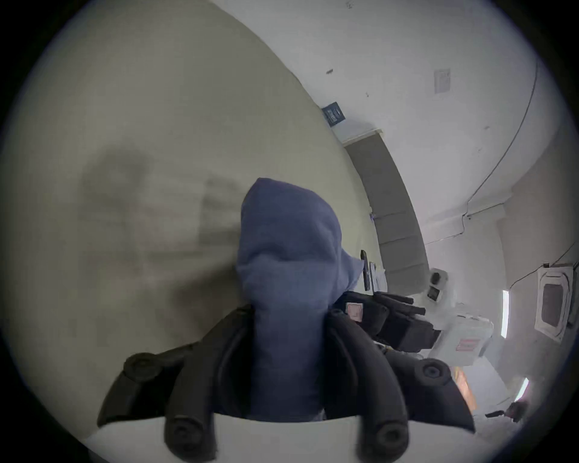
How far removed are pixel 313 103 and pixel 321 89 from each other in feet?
0.704

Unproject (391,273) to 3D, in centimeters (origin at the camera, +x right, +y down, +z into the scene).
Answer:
(58.9, 23.8, 86.5)

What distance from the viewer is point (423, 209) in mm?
2020

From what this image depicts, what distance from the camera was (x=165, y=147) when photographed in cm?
9.7

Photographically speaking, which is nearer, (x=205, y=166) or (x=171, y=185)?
(x=171, y=185)

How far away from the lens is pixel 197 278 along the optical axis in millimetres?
102

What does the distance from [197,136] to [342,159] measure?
32.44 inches

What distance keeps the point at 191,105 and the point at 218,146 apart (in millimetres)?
56

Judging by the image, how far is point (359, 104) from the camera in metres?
0.895

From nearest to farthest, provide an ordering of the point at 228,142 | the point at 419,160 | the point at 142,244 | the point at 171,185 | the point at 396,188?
the point at 142,244
the point at 171,185
the point at 228,142
the point at 396,188
the point at 419,160

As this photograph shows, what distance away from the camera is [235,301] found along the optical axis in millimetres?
123

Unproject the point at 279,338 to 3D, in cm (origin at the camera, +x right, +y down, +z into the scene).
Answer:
(-0.5, 5.4, 7.6)

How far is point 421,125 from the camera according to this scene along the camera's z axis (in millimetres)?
1002

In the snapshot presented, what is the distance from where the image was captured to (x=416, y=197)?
189.0 cm

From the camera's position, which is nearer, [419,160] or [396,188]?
[396,188]

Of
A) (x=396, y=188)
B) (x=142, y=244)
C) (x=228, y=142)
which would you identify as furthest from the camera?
(x=396, y=188)

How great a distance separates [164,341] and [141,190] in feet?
0.308

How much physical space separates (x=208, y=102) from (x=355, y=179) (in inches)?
34.89

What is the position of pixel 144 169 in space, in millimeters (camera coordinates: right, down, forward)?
(-97, -42, 82)

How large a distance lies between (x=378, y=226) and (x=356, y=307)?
2.993 ft

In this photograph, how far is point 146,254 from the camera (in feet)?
0.251

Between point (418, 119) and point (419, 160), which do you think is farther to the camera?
point (419, 160)

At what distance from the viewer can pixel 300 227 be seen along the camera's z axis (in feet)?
0.319
